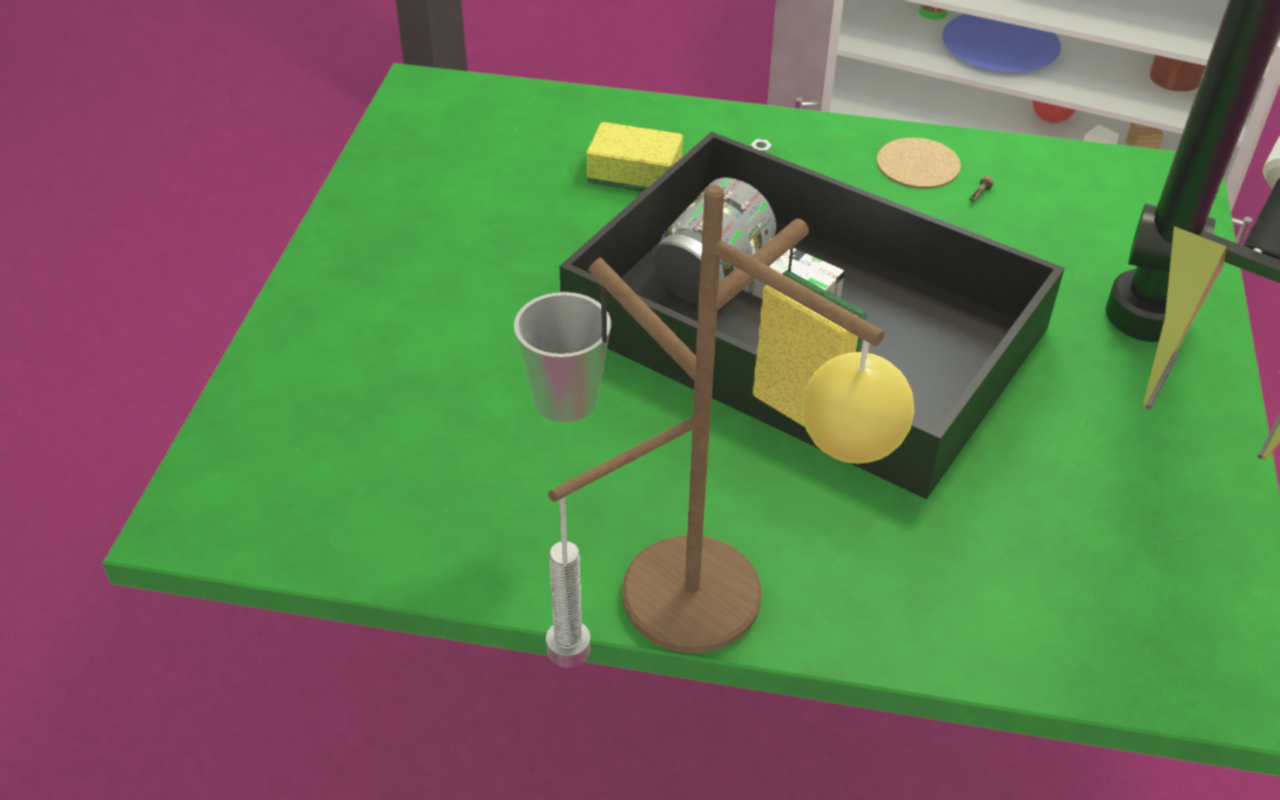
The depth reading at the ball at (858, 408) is 0.82 metres.
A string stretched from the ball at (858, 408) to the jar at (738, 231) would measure 0.53 metres.
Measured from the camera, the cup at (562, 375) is 1.01 metres away.
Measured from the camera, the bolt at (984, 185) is 1.49 metres away.
